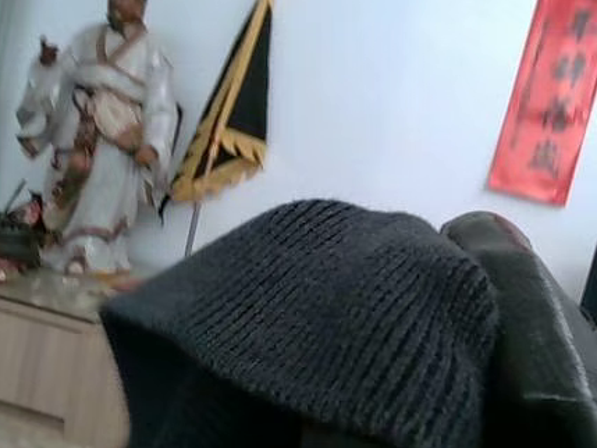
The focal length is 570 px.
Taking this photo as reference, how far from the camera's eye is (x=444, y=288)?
62 mm

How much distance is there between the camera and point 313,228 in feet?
0.242

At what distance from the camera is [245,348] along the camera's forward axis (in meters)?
0.064

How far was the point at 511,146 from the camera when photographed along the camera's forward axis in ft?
4.799

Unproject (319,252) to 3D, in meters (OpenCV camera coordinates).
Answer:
(0.003, 0.004, 0.070)

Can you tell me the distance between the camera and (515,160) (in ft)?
4.788

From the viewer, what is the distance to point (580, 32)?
143.4cm

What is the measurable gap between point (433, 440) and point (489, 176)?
1496mm

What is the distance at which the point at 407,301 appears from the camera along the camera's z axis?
2.44 inches

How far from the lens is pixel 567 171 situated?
143.0 cm

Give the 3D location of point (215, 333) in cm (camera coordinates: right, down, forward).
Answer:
(-0.9, 1.2, 6.4)

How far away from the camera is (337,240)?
0.236 feet

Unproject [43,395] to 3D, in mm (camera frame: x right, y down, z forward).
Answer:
(-444, 302, 1006)
